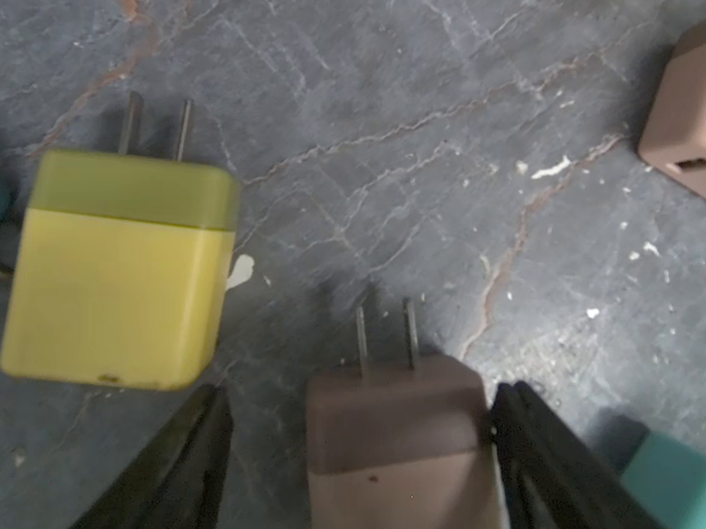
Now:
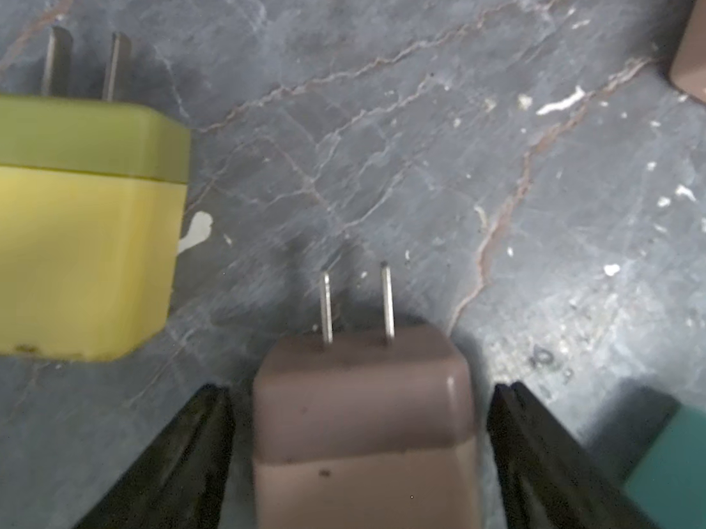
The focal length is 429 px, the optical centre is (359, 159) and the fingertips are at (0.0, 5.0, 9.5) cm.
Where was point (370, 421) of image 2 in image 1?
[404, 435]
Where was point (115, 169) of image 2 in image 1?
[188, 221]
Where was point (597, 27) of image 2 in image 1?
[580, 107]
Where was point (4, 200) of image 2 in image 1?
[90, 246]
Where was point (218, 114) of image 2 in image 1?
[261, 168]
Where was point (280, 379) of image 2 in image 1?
[330, 401]
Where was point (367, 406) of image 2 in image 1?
[402, 424]
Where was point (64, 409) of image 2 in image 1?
[113, 436]
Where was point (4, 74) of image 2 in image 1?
[68, 125]
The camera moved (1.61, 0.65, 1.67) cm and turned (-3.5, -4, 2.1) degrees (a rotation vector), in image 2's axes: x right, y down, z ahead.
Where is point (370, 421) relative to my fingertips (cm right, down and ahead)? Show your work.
Match in image 1: (404, 435)
Lens distortion: small
Corrected for the turn = (404, 435) rotated by (3.5, 4, -2.1) degrees = (442, 400)
Shift in x = 442 - 370 = 72 px
Pixels from centre = 442 - 359 = 83 px
Depth = (focal length * move right - pixels from centre * move ahead) / shift = (429 * 1.61 - 83 * 1.67) / 72 = (690.69 - 138.61) / 72 = 552.08 / 72 = 7.7 cm
Right of the camera ≈ 0.2 cm
Down from the camera ≈ 4.4 cm
Offset = (right, down, depth) - fingertips = (0.2, 4.4, 7.7) - (0.0, 5.0, 9.5) = (0.2, -0.6, -1.8) cm
Would closing now pinch that exact spot? maybe
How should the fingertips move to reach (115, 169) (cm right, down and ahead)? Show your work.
Match in image 1: (188, 221)
Lens distortion: small
Corrected for the turn = (188, 221) rotated by (3.5, 4, -2.1) degrees = (225, 199)
Shift in x = 225 - 115 = 110 px
Pixels from centre = 225 - 359 = -134 px
Depth = (focal length * move right - pixels from centre * move ahead) / shift = (429 * 1.61 - (-134) * 1.67) / 110 = (690.69 - (-223.78)) / 110 = 914.47 / 110 = 8.3 cm
Right of the camera = (x - centre x) * depth / focal length = (115 - 359) * 8.3 / 429 = -4.7 cm
Down from the camera = (y - centre y) * depth / focal length = (169 - 159) * 8.3 / 429 = 0.2 cm
Offset = (right, down, depth) - fingertips = (-4.7, 0.2, 8.3) - (0.0, 5.0, 9.5) = (-4.7, -4.8, -1.2) cm
Would closing now pinch that exact spot? no
